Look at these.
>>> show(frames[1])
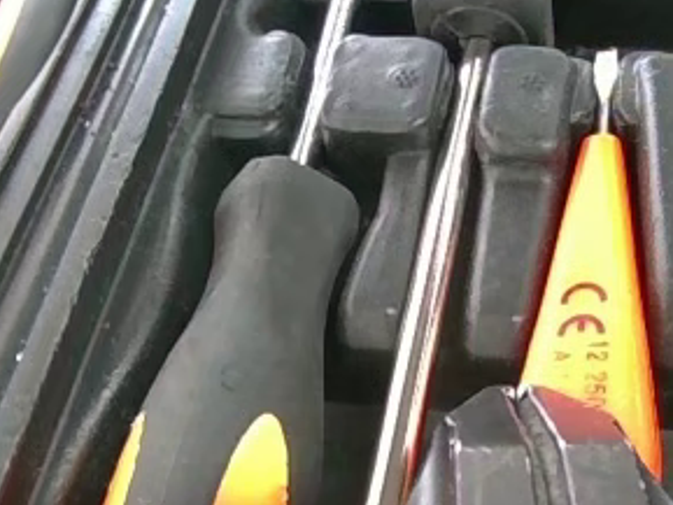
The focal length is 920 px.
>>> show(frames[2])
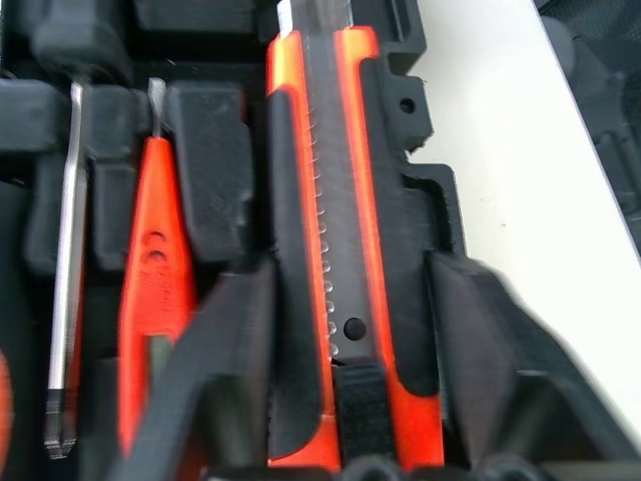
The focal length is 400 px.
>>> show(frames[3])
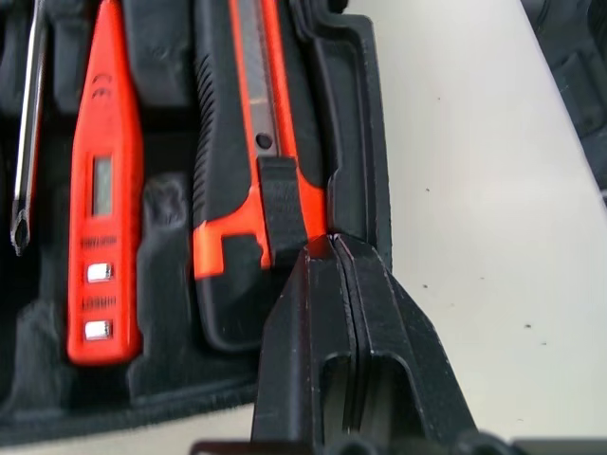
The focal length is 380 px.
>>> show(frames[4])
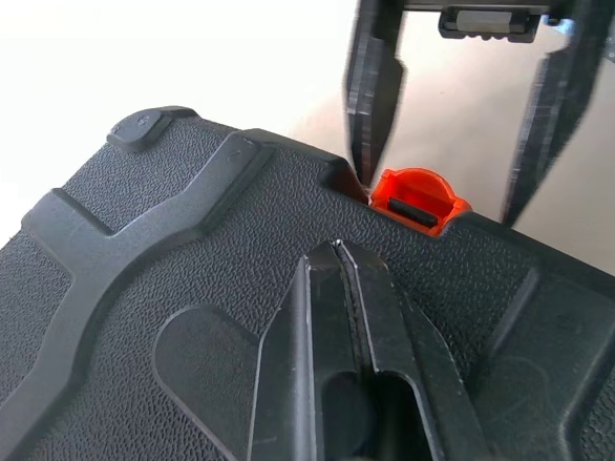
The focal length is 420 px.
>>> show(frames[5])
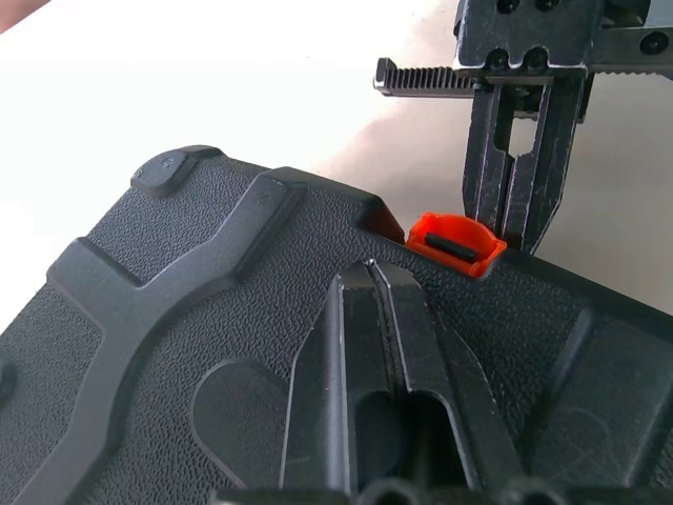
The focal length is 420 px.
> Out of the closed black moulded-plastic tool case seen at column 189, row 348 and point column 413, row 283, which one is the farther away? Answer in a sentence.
Between the closed black moulded-plastic tool case seen at column 189, row 348 and point column 413, row 283, the one lying at greater depth is the closed black moulded-plastic tool case seen at column 189, row 348.
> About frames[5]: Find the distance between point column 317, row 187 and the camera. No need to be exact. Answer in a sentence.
From the lens, point column 317, row 187 is about 127 millimetres away.
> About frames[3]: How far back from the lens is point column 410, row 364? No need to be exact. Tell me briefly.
The scene depth at point column 410, row 364 is 57 millimetres.
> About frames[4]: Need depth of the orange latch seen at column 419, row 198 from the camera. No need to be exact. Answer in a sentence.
Seen from the camera, the orange latch seen at column 419, row 198 lies at a depth of 133 millimetres.
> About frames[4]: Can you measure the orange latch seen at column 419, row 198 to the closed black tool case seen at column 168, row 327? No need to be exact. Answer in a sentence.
The closed black tool case seen at column 168, row 327 lies at a distance from the orange latch seen at column 419, row 198 of about 85 millimetres.
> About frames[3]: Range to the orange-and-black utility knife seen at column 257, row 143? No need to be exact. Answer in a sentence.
The orange-and-black utility knife seen at column 257, row 143 lies at roughly 102 millimetres from the camera.
